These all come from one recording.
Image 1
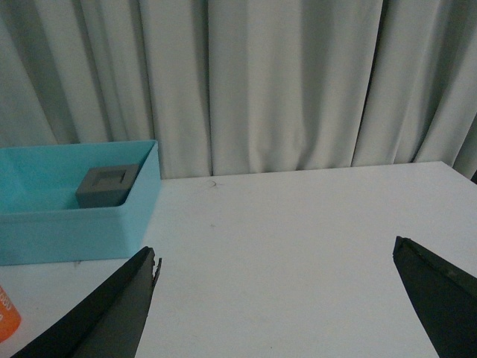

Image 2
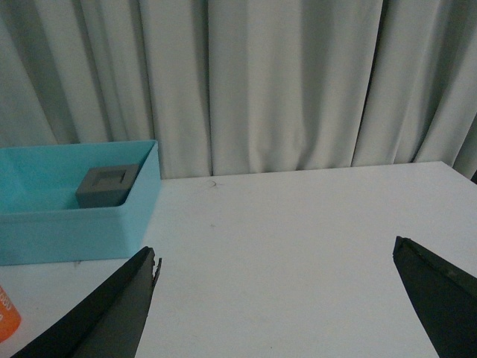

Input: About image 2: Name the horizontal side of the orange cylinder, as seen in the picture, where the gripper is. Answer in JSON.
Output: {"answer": "right"}
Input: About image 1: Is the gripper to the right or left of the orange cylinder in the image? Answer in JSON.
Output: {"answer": "right"}
